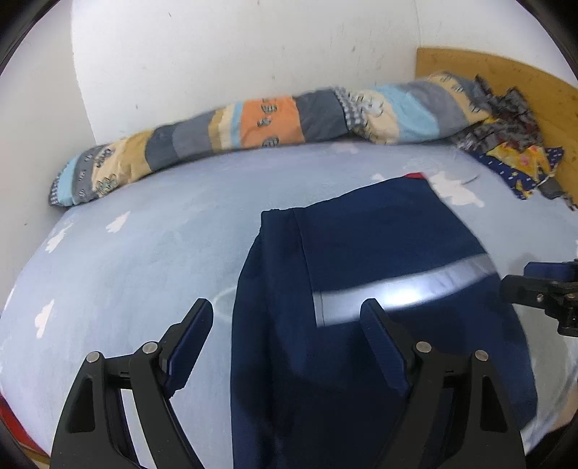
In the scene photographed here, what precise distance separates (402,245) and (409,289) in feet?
0.161

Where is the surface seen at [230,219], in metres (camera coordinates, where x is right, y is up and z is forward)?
(-0.090, 0.035, 0.344)

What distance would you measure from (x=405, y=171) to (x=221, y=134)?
1.557 feet

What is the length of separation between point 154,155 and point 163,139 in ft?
0.180

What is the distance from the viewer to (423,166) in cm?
41.8

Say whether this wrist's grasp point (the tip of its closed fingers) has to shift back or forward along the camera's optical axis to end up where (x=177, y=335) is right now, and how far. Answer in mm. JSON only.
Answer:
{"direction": "back", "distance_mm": 52}

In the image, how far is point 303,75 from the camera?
0.858 meters

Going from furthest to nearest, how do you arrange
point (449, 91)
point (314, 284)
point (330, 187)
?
point (449, 91), point (330, 187), point (314, 284)

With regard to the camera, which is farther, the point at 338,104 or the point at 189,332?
the point at 338,104

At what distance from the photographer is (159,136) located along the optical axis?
0.542 m

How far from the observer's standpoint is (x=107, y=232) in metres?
0.383

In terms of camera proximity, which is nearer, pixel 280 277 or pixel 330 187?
pixel 280 277

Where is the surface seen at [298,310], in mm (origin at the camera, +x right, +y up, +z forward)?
(9, -53, 167)

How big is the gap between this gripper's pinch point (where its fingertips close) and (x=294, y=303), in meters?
0.044

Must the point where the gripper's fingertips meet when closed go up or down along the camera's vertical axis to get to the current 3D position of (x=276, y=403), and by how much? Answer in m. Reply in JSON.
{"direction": "down", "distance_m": 0.082}

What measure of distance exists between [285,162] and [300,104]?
0.724 feet

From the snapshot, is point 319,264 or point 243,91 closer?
point 319,264

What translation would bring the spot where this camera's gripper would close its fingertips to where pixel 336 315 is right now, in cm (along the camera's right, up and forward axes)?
(3.8, -2.2, 3.0)

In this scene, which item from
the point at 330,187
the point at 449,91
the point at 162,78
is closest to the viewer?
the point at 330,187

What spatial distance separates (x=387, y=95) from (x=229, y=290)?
723mm

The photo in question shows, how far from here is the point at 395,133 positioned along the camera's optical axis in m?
0.510

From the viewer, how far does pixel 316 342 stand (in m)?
0.147

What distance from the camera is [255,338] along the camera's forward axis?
16.4 cm

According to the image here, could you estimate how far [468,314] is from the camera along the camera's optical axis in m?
0.132

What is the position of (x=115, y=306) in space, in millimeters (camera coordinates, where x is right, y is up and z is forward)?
(-240, -91, 232)

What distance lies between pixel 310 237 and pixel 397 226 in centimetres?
9.3

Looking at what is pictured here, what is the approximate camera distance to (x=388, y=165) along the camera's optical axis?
43.6cm
